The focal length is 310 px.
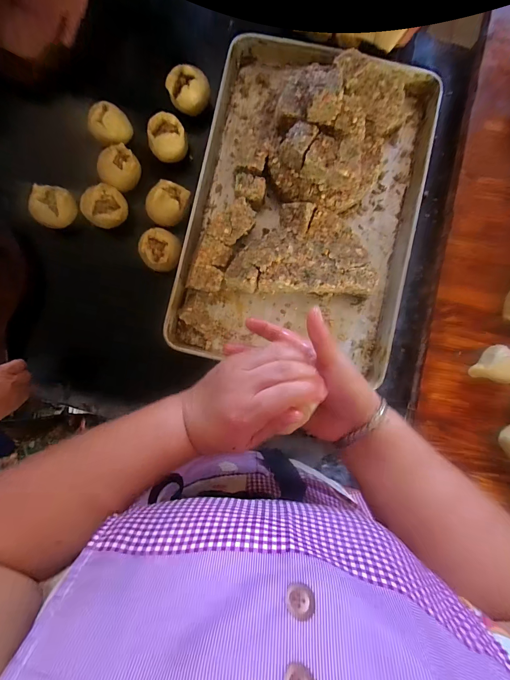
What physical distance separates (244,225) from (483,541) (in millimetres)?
523

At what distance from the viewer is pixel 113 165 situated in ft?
1.844

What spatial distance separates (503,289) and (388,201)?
0.891 ft

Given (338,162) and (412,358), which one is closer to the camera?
(338,162)

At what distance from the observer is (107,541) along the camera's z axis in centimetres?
20.9

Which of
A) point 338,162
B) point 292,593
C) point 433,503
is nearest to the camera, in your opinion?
point 292,593

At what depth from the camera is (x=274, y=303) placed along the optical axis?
60.6 cm

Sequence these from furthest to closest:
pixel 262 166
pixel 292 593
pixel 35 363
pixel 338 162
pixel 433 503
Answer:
pixel 35 363
pixel 262 166
pixel 338 162
pixel 433 503
pixel 292 593

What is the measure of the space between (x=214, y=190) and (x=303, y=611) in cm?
63.5

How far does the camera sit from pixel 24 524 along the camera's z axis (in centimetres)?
23.5

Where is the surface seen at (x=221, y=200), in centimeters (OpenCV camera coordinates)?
(-6.6, -27.5, 61.5)

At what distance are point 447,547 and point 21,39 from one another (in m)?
0.977

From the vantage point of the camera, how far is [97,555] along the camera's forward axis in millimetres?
199

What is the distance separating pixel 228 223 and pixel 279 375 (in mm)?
389

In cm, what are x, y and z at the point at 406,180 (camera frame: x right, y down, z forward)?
(29.7, -31.2, 61.3)

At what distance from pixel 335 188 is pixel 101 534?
0.588 metres

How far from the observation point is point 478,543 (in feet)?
0.804

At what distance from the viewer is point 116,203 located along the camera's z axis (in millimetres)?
578

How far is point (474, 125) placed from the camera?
0.594 m

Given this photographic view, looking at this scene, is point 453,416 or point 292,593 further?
point 453,416

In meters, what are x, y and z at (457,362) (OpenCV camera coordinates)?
(0.366, 0.040, 0.565)

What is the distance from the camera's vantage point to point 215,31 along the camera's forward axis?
28.11 inches

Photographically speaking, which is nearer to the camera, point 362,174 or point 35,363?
point 362,174
